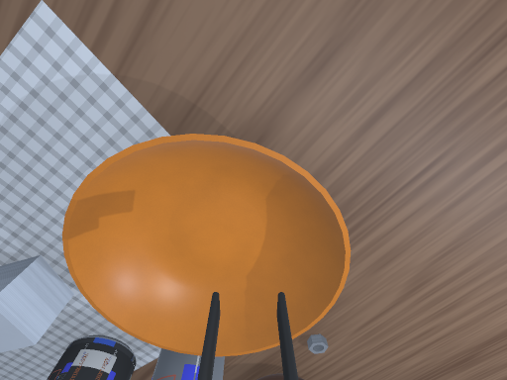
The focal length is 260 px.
my fingertips and the nut, less than 5 in apart? True or false?
Answer: False
Project the fingertip-to-bowl at (205, 241) vector onto the approach axis: how long is it?
Answer: Approximately 2.8 in
Need to align with pixel (318, 308): what's my horizontal and vertical correction?
Answer: Right 1.8 in, down 1.8 in
Is the cube leftwards compared to the claw? True or false?
Answer: True
Am I, at my fingertips, closer than 2.9 in to pixel (53, 264)? True or false?
Answer: False
